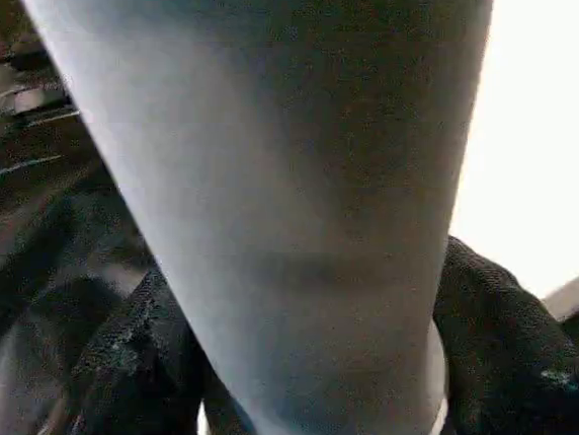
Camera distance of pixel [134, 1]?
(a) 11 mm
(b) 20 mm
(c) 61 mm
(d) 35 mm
d

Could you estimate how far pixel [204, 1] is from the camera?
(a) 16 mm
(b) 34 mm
b

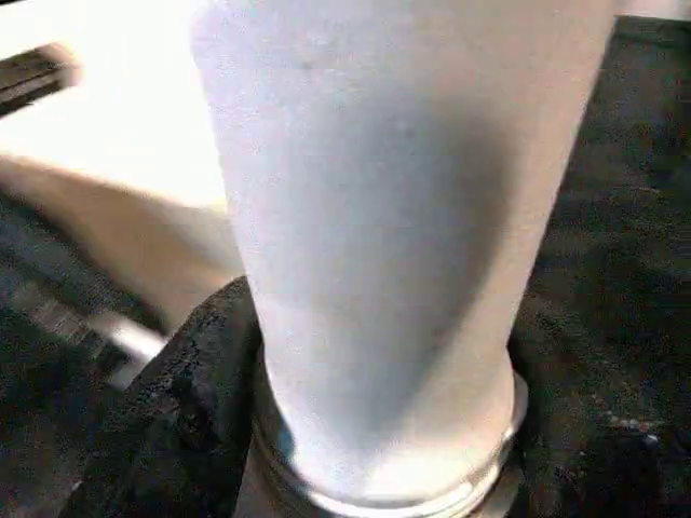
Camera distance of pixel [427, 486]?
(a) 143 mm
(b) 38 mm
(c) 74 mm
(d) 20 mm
c

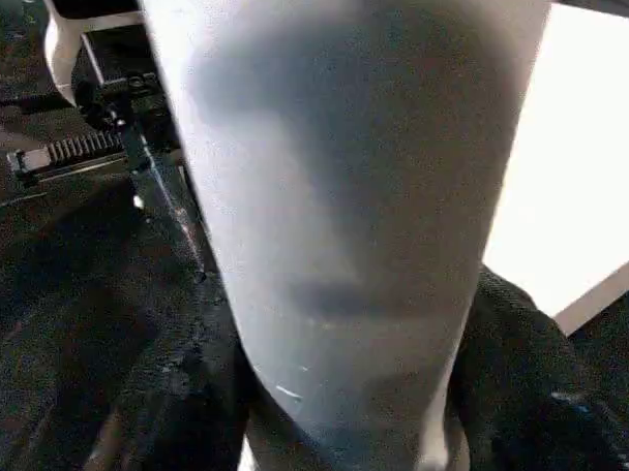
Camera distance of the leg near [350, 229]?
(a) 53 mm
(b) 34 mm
a

